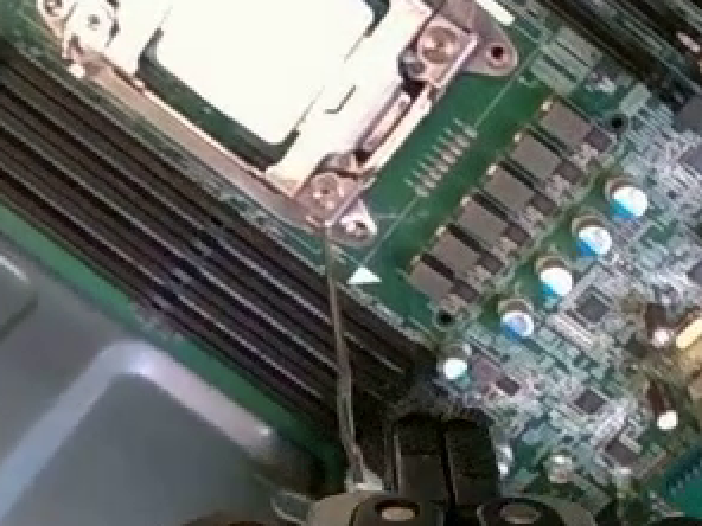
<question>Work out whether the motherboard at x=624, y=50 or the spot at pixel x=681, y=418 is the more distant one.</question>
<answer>The spot at pixel x=681, y=418</answer>
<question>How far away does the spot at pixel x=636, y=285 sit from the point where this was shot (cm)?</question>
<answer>~23.3 cm</answer>
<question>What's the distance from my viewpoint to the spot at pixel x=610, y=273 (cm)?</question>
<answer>~23.3 cm</answer>
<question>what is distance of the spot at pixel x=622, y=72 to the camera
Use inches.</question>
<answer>~8.4 in</answer>
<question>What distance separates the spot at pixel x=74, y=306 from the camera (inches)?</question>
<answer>~10.1 in</answer>
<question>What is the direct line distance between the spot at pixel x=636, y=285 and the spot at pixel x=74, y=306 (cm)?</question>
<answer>~14.7 cm</answer>
